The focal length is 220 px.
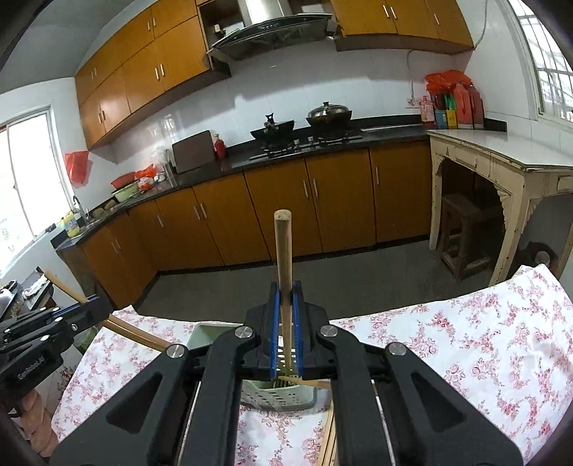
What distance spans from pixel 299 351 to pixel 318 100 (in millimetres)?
1807

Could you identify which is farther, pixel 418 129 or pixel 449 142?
pixel 418 129

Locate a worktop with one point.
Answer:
(466, 344)

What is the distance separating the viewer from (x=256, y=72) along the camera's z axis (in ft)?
4.69

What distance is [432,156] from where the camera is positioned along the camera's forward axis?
1.03 metres

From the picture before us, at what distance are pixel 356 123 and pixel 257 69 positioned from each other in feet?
2.98

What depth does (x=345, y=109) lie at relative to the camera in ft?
4.05

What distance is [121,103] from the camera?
1.25 meters

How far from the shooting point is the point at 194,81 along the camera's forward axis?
1.25m

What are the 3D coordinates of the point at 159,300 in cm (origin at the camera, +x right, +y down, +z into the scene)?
(-103.7, 55.2, 154.1)

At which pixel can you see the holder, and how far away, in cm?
(279, 394), 20.2 cm

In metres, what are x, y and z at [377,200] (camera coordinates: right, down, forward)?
(0.568, -0.199, 1.288)

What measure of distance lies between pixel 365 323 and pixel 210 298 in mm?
1336

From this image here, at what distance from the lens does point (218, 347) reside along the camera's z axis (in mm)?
68

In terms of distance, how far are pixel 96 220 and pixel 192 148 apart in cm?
109.5

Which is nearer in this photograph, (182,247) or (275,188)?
(275,188)

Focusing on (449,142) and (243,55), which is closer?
(449,142)

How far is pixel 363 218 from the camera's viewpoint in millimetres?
1360

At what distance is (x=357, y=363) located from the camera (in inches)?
2.38
